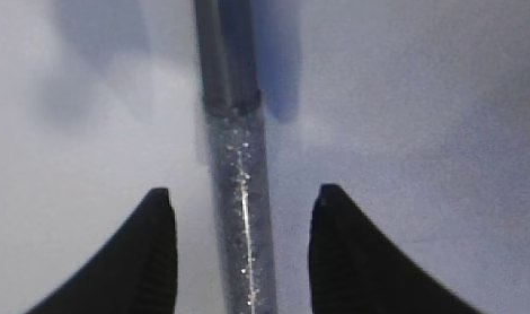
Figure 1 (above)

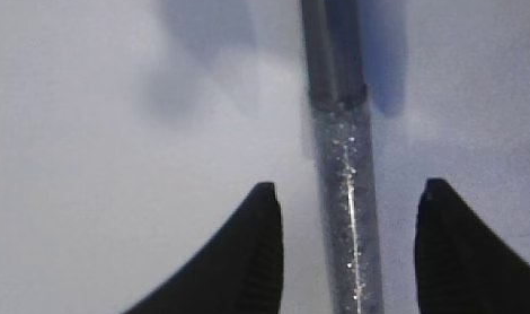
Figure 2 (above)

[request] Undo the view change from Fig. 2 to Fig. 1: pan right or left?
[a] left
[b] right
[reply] a
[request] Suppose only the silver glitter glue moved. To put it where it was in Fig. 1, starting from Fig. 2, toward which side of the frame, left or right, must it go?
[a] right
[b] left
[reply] b
